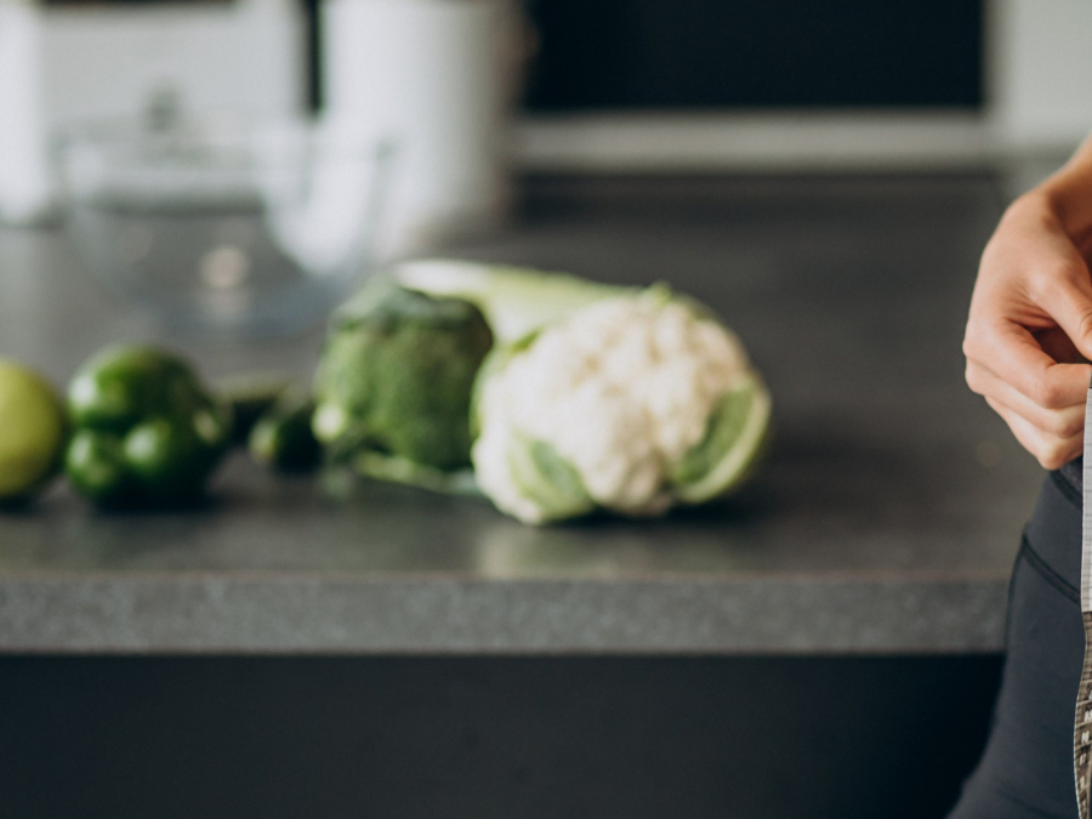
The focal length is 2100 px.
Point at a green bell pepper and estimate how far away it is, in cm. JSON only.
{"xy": [143, 428], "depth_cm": 121.6}
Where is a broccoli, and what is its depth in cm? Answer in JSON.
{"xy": [399, 382], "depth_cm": 125.4}
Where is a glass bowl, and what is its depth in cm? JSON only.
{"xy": [226, 220], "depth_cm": 162.7}
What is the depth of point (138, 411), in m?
1.216
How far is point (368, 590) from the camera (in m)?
1.121
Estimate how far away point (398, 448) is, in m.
1.267
